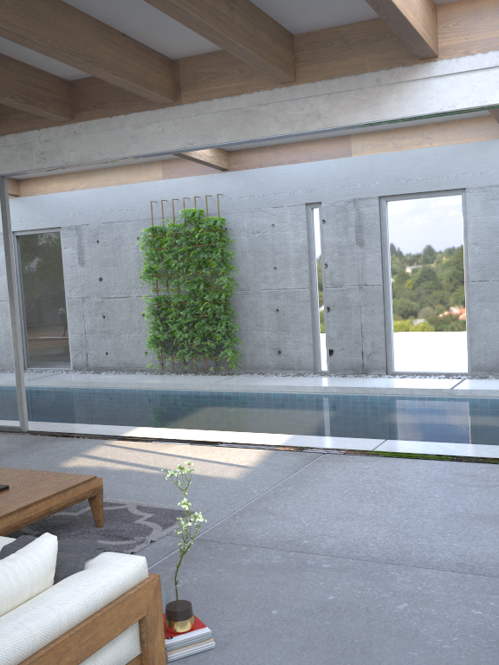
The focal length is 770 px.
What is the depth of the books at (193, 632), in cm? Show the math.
Endpoints: (164, 635), (210, 630)
Real size: about 20.8 cm
Apparent size = sqrt((210 - 164)^2 + (635 - 630)^2) = 46 px
Distance = focal length * real size / apparent size = 770 * 20.8 / 46 = 348.2 cm
